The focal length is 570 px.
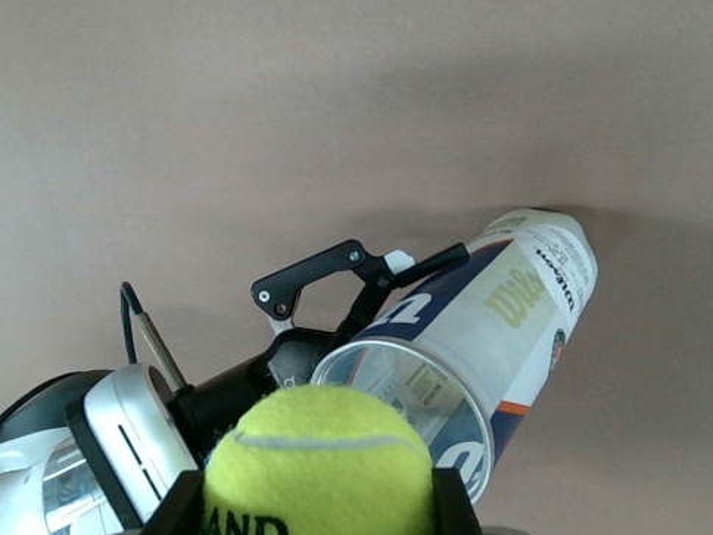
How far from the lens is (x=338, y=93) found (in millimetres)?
410

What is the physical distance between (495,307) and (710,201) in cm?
16.9

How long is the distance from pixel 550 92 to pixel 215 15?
10.27 inches

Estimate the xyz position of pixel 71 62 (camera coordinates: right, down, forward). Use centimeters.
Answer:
(-27.2, -19.6, 54.7)

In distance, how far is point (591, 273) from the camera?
0.325 meters

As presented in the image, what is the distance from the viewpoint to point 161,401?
209 mm

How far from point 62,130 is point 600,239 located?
52.9 centimetres

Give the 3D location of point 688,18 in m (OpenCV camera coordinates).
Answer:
(0.170, -0.127, 0.292)

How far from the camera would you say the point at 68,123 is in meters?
0.581

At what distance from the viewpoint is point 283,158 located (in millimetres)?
455

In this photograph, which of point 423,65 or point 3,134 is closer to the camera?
point 423,65

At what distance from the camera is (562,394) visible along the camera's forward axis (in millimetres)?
402

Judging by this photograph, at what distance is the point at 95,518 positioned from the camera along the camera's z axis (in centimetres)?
24.7

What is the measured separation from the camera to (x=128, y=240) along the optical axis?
0.598 metres

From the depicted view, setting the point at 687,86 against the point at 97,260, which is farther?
the point at 97,260

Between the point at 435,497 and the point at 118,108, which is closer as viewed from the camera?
the point at 435,497

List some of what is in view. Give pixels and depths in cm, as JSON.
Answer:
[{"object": "ball", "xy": [313, 518], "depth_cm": 12.0}, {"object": "can", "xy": [479, 347], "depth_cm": 21.0}]

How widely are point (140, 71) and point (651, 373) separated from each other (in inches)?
18.56
